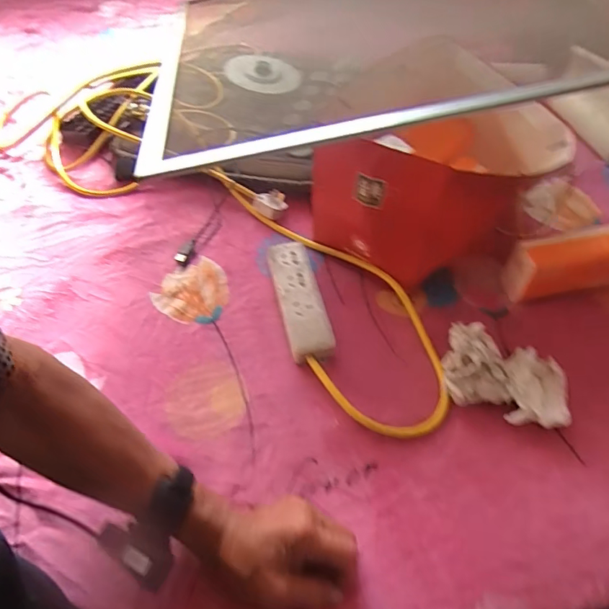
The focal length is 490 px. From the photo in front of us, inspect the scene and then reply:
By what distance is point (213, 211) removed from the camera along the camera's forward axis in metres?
0.792

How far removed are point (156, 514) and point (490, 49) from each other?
0.998m

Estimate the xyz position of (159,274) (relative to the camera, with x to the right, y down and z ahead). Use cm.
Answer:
(-21.5, -4.4, 72.1)

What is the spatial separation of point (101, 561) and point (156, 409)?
0.549ft

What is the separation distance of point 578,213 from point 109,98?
830 mm

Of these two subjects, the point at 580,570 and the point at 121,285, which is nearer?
the point at 580,570

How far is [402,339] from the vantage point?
0.639 m

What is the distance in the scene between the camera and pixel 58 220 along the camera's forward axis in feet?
2.602

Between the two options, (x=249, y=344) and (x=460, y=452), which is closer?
(x=460, y=452)

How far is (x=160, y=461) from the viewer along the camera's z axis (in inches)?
17.27

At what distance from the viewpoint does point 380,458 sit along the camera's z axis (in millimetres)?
538

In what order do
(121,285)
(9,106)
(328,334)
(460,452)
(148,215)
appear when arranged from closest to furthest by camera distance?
(460,452) < (328,334) < (121,285) < (148,215) < (9,106)

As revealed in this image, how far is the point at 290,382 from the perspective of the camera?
60.1 cm

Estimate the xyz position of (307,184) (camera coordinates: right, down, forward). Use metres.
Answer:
(0.004, -0.194, 0.784)

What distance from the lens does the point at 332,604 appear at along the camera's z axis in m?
0.445

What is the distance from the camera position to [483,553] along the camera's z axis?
0.473 m

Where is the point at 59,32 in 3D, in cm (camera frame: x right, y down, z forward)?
(-65.3, -72.4, 129.5)

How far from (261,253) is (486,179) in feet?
1.087

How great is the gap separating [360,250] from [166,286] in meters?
0.284

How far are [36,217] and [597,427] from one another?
86.4cm

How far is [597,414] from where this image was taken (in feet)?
1.896

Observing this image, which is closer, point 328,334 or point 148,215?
point 328,334

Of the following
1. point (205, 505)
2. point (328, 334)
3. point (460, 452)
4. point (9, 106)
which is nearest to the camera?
point (205, 505)
